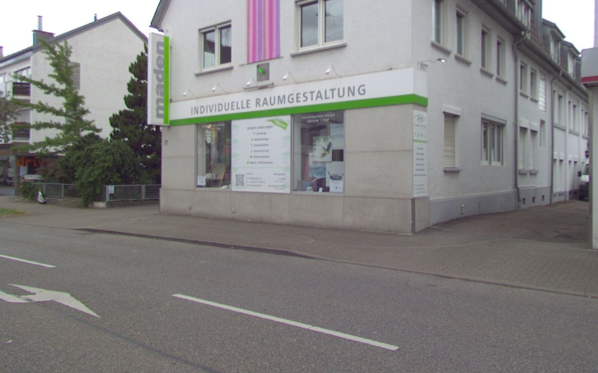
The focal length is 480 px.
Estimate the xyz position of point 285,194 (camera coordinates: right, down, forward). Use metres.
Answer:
(-0.38, 0.22, 13.37)

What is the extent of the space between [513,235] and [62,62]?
25.0m

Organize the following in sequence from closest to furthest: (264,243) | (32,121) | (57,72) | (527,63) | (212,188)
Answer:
(264,243) → (212,188) → (527,63) → (57,72) → (32,121)

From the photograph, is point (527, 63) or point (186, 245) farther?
point (527, 63)

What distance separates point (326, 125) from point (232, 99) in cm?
307

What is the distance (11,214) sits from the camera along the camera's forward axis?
17596 millimetres

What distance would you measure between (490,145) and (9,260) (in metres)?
14.3

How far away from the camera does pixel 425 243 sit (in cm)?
1000

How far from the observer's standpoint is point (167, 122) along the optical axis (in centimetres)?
1655

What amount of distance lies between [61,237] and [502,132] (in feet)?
48.7

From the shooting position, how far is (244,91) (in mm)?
14397

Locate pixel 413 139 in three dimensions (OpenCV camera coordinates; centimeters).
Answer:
(264, -106, 1105)

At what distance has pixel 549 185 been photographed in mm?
22939

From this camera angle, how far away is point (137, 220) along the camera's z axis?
1539cm

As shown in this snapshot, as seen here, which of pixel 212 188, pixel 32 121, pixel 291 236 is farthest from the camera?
pixel 32 121

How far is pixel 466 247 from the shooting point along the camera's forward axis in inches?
373

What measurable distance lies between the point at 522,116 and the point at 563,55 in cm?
1190

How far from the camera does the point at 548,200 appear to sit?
22.6 meters

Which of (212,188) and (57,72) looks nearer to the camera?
(212,188)

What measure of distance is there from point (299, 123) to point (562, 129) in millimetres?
18780

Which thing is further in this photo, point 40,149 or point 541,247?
point 40,149

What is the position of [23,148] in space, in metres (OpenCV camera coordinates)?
(-18.33, -2.48, 30.98)

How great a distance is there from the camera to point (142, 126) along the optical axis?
22.0 m
